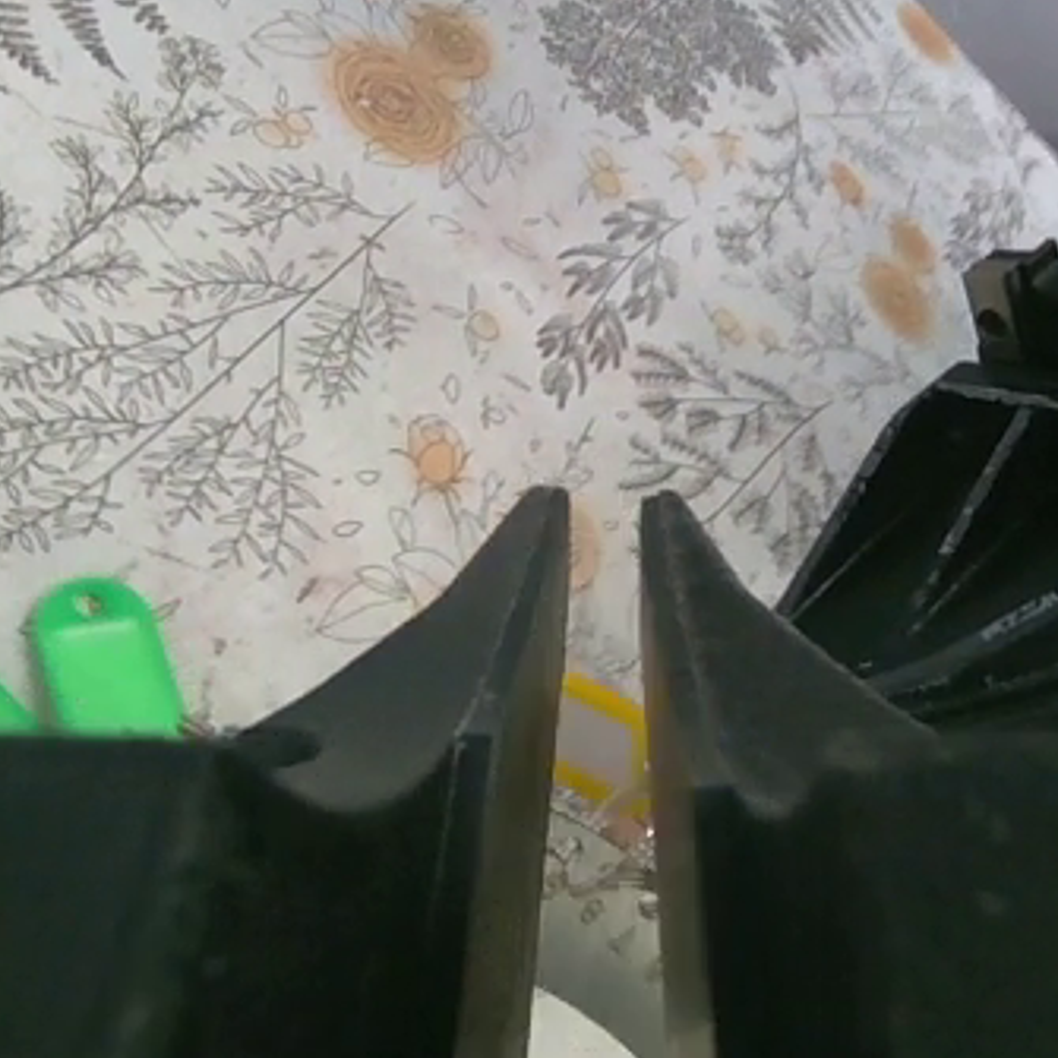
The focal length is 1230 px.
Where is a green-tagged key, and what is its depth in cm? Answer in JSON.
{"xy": [102, 658], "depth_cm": 22.5}
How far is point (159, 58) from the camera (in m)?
0.318
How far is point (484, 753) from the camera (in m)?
0.075
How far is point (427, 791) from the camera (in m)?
0.063
